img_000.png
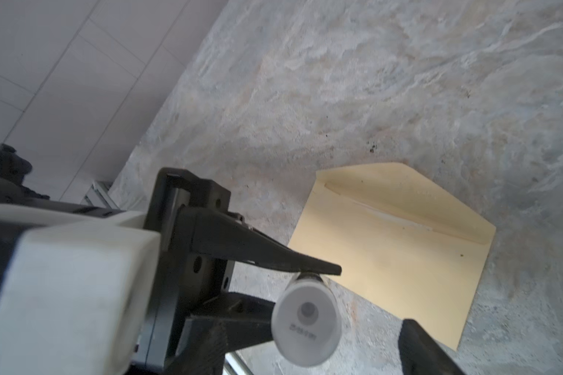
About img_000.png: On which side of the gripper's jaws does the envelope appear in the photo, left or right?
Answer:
right
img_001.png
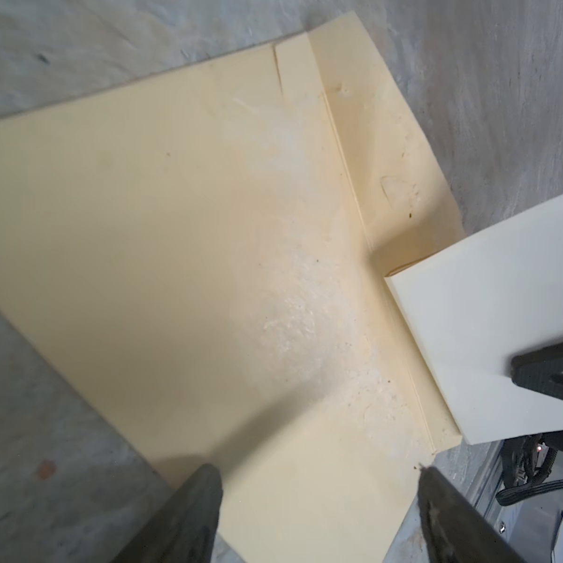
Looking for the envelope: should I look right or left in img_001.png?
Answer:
left
